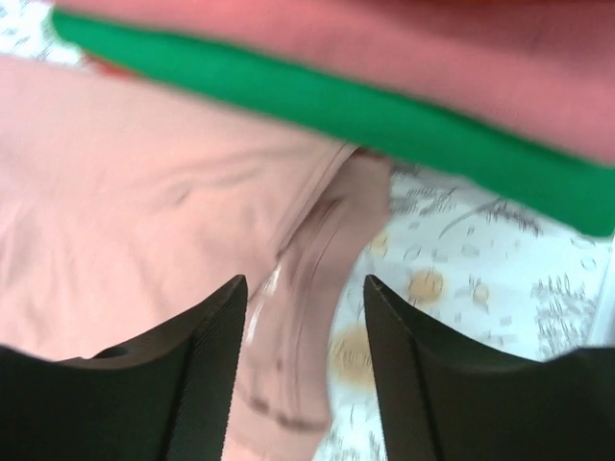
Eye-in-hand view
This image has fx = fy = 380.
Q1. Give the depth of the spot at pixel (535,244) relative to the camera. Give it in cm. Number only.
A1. 19.8

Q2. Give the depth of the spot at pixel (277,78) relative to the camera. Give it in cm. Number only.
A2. 14.0

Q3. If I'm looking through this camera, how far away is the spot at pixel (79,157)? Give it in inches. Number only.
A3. 9.4

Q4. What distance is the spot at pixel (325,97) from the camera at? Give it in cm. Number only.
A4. 13.7

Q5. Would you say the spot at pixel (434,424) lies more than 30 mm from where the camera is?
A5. yes

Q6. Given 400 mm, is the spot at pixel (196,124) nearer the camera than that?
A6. yes

